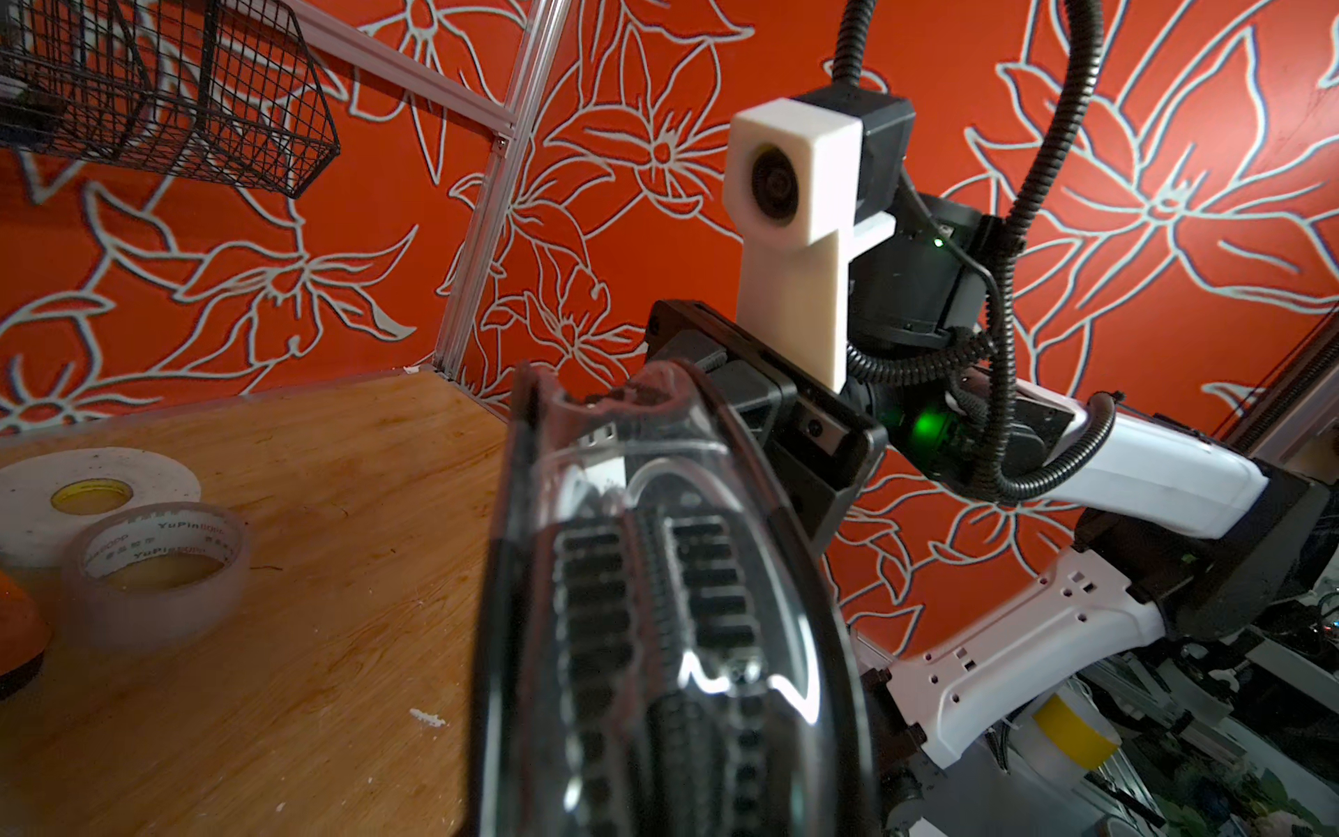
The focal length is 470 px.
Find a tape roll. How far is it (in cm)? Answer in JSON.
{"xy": [127, 629], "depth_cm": 31.4}
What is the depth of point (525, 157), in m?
0.761
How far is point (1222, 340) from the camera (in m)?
0.521
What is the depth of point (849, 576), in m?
0.723
